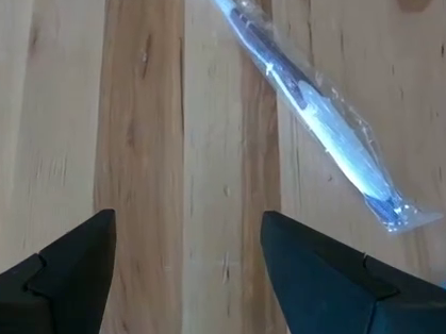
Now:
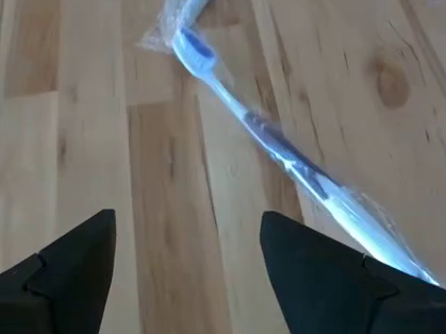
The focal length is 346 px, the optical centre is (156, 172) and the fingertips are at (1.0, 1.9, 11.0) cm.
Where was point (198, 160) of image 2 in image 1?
[175, 57]
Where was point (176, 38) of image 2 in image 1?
out of view
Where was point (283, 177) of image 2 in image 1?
[263, 81]
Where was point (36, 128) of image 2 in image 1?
[10, 14]
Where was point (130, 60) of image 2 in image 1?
out of view
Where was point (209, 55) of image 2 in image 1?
out of view
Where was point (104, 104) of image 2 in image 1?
out of view
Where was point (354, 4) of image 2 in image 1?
out of view
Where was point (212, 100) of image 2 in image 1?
out of view
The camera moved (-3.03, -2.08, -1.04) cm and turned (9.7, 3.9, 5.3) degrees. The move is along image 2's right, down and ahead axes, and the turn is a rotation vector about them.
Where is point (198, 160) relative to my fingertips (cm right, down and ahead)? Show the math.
Match in image 1: (175, 57)
Lens distortion: small
Corrected for the turn = (175, 57) rotated by (-9.7, -3.9, -5.3) degrees = (143, 119)
Shift in x = 143 - 198 = -55 px
Pixels from centre = 143 - 156 = -13 px
Depth = (focal length * move right - pixels from centre * move ahead) / shift = (346 * (-3.03) - (-13) * (-1.04)) / (-55) = (-1048.38 - 13.52) / (-55) = -1061.9 / (-55) = 19.3 cm
Right of the camera = (x - centre x) * depth / focal length = (198 - 156) * 19.3 / 346 = 2.3 cm
Down from the camera = (y - centre y) * depth / focal length = (160 - 172) * 19.3 / 346 = -0.7 cm
Offset = (right, down, depth) - fingertips = (2.3, -0.7, 19.3) - (1.0, 1.9, 11.0) = (1.3, -2.6, 8.3) cm
Between the fingers? no
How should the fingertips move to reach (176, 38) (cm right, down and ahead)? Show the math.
Match in image 1: out of view, so can't triangulate
Estimated depth: about 20.2 cm
Right of the camera = (x - centre x) * depth / focal length = (176 - 156) * 20.2 / 346 = 1.2 cm
Down from the camera = (y - centre y) * depth / focal length = (38 - 172) * 20.2 / 346 = -7.8 cm
Offset = (right, down, depth) - fingertips = (1.2, -7.8, 20.2) - (1.0, 1.9, 11.0) = (0.2, -9.7, 9.2) cm
Between the fingers? no
